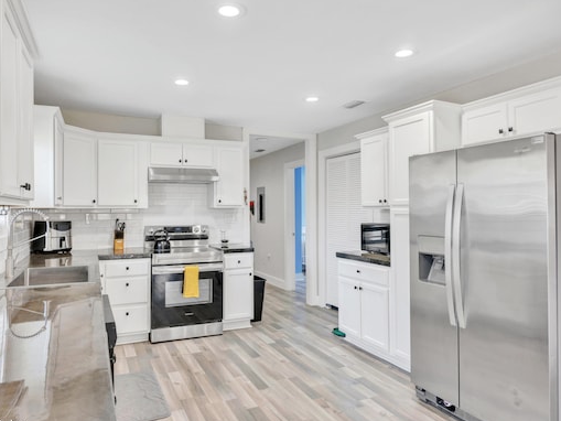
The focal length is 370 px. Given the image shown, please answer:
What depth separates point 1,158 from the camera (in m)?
1.24

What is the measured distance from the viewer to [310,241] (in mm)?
5478

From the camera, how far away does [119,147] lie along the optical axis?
4084 millimetres

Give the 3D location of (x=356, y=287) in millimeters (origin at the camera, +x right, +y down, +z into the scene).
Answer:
(750, 765, 3785)

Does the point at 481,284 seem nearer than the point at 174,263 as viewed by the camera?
Yes

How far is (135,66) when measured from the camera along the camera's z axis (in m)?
2.94

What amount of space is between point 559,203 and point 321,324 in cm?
300

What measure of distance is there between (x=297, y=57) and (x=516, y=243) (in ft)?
6.30

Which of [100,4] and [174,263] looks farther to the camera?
[174,263]

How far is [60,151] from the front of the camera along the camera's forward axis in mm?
3465

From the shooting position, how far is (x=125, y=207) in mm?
4148

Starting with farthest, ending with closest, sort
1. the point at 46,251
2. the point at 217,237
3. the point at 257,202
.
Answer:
the point at 257,202 > the point at 217,237 > the point at 46,251

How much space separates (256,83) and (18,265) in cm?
249

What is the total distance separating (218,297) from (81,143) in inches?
86.5

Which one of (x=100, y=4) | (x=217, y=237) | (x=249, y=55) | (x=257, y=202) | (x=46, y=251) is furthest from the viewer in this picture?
(x=257, y=202)

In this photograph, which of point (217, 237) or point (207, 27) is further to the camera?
point (217, 237)

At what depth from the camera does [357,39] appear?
2.57 m

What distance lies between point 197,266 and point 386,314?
76.4 inches

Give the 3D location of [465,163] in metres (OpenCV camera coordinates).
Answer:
(1.18, -0.30, 2.47)

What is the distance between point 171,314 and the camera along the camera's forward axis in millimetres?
3866

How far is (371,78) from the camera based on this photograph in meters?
3.34

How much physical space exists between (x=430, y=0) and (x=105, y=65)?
236 cm

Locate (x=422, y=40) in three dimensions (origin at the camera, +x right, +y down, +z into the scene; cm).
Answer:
(96, -116, 261)
